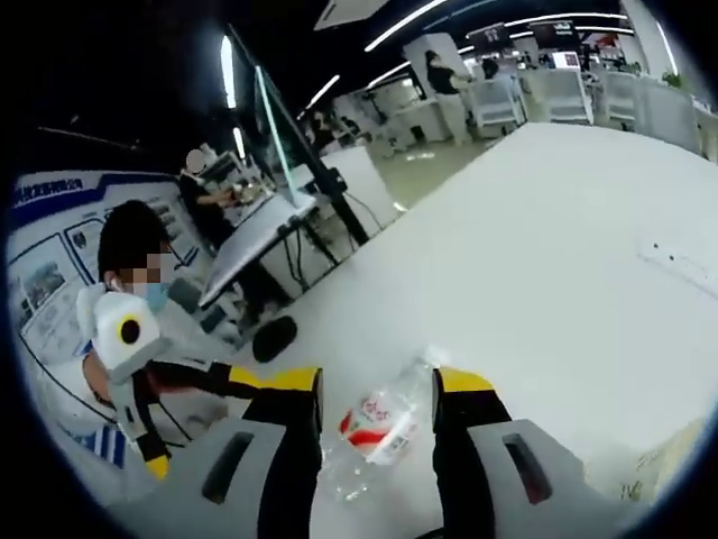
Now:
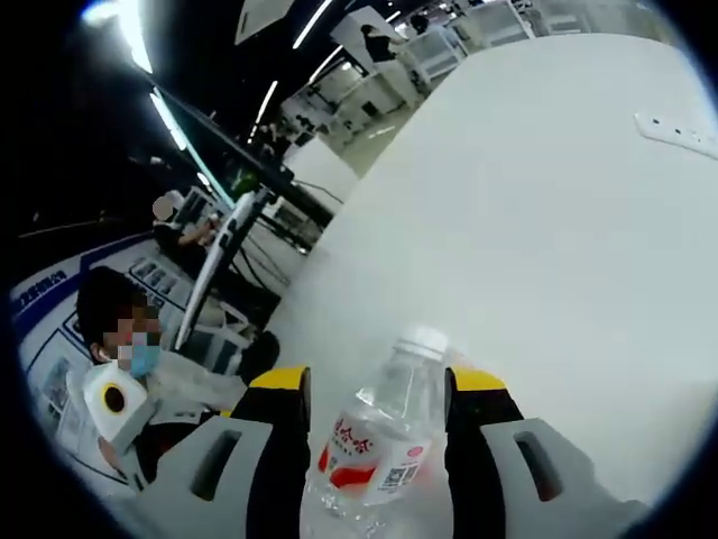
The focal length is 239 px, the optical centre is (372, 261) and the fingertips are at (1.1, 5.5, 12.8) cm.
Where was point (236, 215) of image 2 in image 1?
[299, 212]
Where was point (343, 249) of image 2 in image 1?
[374, 271]
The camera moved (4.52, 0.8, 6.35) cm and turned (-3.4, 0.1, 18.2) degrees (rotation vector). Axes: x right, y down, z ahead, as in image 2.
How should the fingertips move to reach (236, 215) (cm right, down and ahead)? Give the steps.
Match in image 1: (299, 212)
Lens distortion: too large to triangulate
Depth: about 27.4 cm
Right of the camera: about -18.0 cm
Down from the camera: about -6.2 cm
Offset = (right, down, depth) - fingertips = (-18.0, -6.2, 27.4) - (1.1, 5.5, 12.8) = (-19.1, -11.7, 14.6) cm
Would closing now pinch that exact spot? no
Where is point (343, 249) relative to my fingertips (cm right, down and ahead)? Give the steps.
Match in image 1: (374, 271)
Lens distortion: small
Without the rotation = (374, 271) rotated by (3.4, -0.1, -18.2) degrees = (374, 256)
Shift in x = 374 - 343 = 31 px
Pixels from centre = 374 - 372 = 2 px
Depth = (focal length * move right - pixels from centre * move ahead) / shift = (239 * 4.52 - 2 * 6.35) / 31 = (1080.28 - 12.7) / 31 = 1067.58 / 31 = 34.4 cm
Right of the camera = (x - centre x) * depth / focal length = (343 - 372) * 34.4 / 239 = -4.2 cm
Down from the camera = (y - centre y) * depth / focal length = (249 - 261) * 34.4 / 239 = -1.7 cm
Offset = (right, down, depth) - fingertips = (-4.2, -1.7, 34.4) - (1.1, 5.5, 12.8) = (-5.3, -7.2, 21.6) cm
Would closing now pinch that exact spot? no
